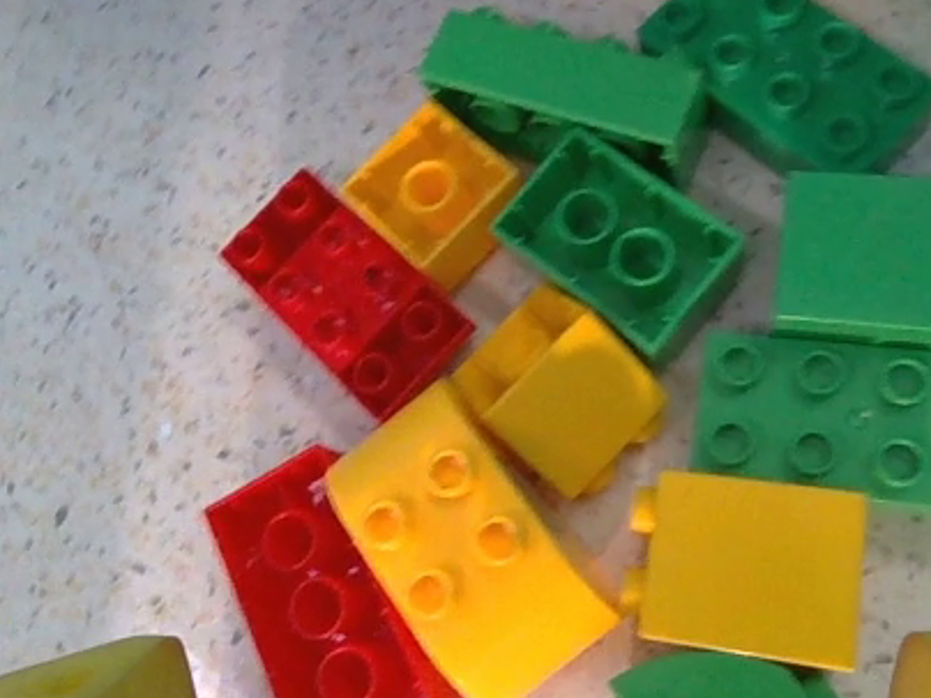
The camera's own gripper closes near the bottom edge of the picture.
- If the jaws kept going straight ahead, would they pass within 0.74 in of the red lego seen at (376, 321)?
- No.
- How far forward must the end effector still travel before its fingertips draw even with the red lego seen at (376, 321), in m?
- 0.122 m.
